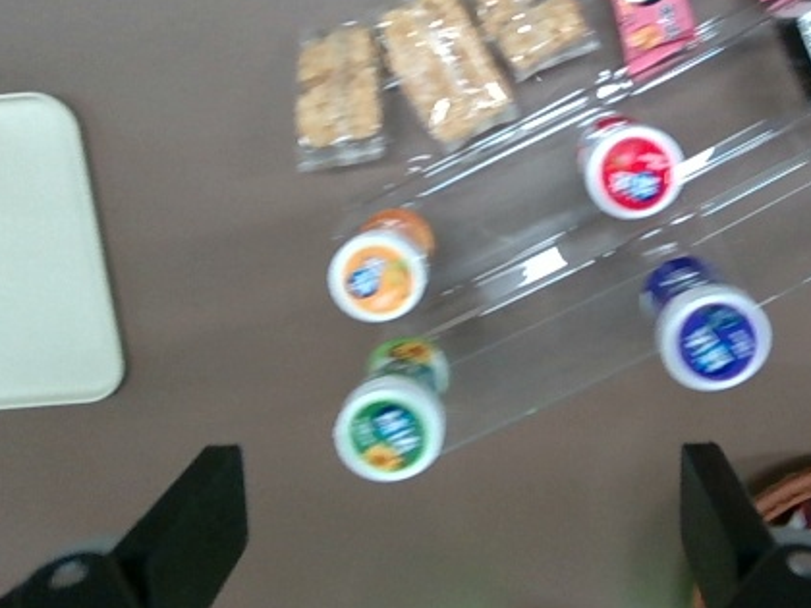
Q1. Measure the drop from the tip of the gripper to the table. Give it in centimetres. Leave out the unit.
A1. 46.1

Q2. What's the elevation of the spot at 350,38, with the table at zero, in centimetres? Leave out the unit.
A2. 2.6

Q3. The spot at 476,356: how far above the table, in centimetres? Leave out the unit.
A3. 0.0

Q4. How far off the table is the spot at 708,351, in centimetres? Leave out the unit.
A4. 23.1

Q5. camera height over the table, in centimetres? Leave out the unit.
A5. 60.3

